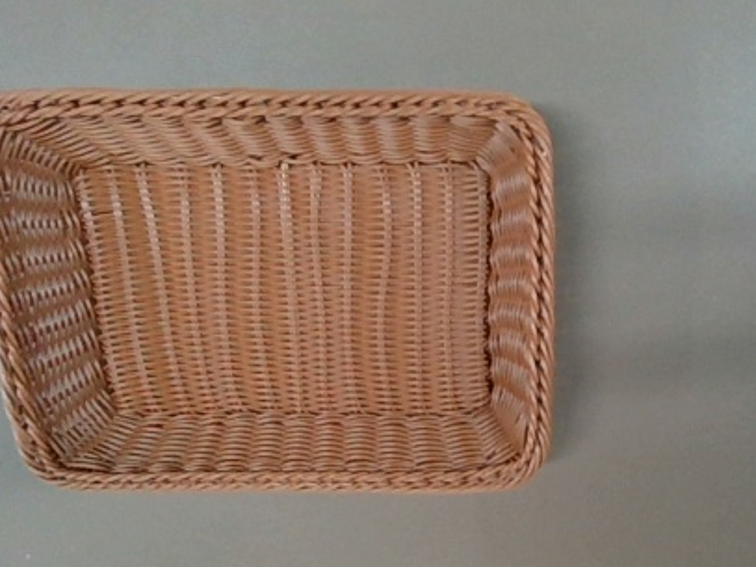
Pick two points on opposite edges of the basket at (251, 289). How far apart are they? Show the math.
Real size ≈ 24.5 cm
Edge pixels: (258, 92), (258, 487)
Apparent size = 487 - 92 = 395 px
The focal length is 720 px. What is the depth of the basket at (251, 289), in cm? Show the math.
Depth = focal length · real size / apparent size = 720 · 24.5 / 395 = 44.7 cm
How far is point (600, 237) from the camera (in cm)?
49.6
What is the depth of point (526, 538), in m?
0.55
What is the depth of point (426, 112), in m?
0.41
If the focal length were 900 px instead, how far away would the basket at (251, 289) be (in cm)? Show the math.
Depth = focal length · real size / apparent size = 900 · 24.5 / 395 = 55.8 cm
